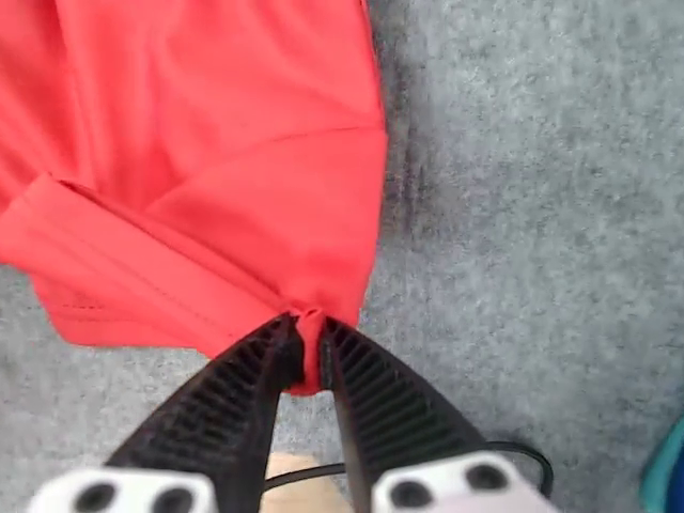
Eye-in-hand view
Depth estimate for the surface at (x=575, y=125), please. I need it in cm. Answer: 18.6
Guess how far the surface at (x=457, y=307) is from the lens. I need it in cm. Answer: 19.8
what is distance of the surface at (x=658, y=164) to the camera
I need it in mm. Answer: 190
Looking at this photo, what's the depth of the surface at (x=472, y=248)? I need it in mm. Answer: 194
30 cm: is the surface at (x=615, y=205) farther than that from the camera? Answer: no
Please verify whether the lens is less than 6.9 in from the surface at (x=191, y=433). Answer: yes
